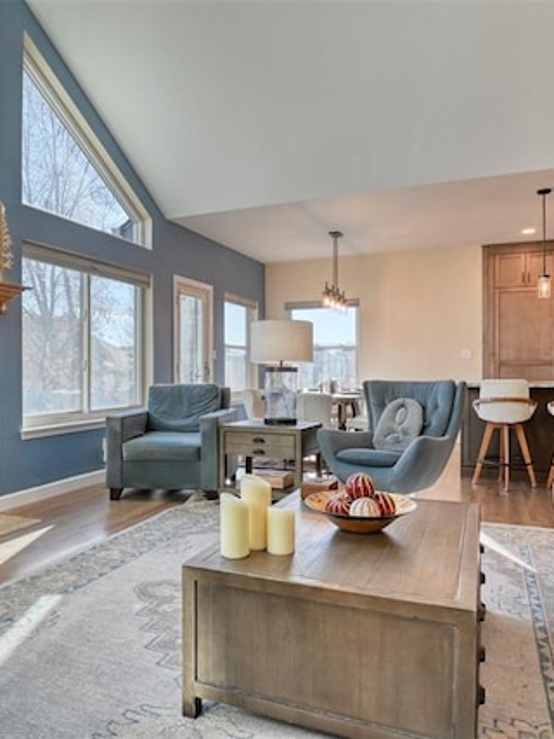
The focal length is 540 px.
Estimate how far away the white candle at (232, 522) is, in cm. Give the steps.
Edge pixels: (233, 494), (234, 559)
Real size ≈ 19.2 cm
Size in the image = √((234 − 233)² + (559 − 494)²) = 65 px
Distance from the camera = focal length × real size / size in the image = 540 × 19.2 / 65 = 159.5 cm
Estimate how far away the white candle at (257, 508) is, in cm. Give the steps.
Edge pixels: (255, 475), (255, 551)
Real size ≈ 23.7 cm
Size in the image = 551 − 475 = 76 px
Distance from the camera = focal length × real size / size in the image = 540 × 23.7 / 76 = 168.4 cm
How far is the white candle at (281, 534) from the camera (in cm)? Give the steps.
Edge pixels: (282, 508), (280, 556)
Real size ≈ 14.5 cm
Size in the image = √((282 − 280)² + (556 − 508)²) = 48 px
Distance from the camera = focal length × real size / size in the image = 540 × 14.5 / 48 = 163.1 cm
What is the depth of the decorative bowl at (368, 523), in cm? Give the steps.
Edge pixels: (303, 501), (416, 508)
Real size ≈ 37.1 cm
Size in the image = √((416 − 303)² + (508 − 501)²) = 113 px
Distance from the camera = focal length × real size / size in the image = 540 × 37.1 / 113 = 177.3 cm
